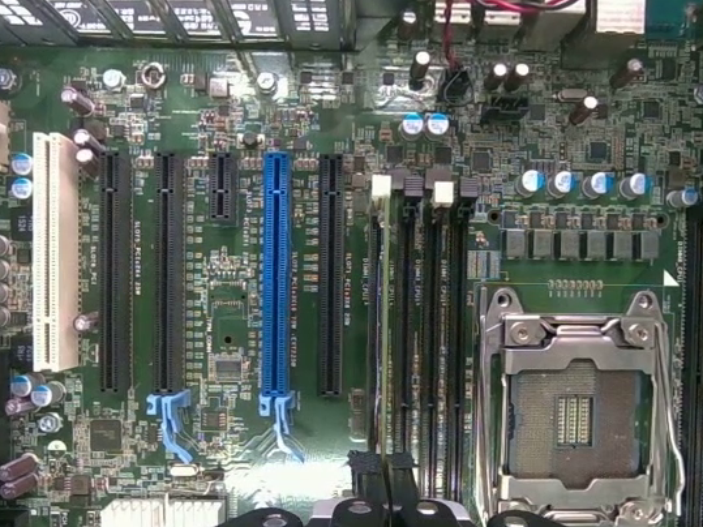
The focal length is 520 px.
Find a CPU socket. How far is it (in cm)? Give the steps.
Location: (573, 403)
Endpoints: (475, 415), (673, 420)
Apparent span = √((673 − 475)² + (420 − 415)²) = 198 px
Real span ≈ 7.9 cm
Distance from the camera = focal length × real span / apparent span = 520 × 7.9 / 198 = 20.7 cm
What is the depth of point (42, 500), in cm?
20.1
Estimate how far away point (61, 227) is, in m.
0.19
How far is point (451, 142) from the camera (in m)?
0.20
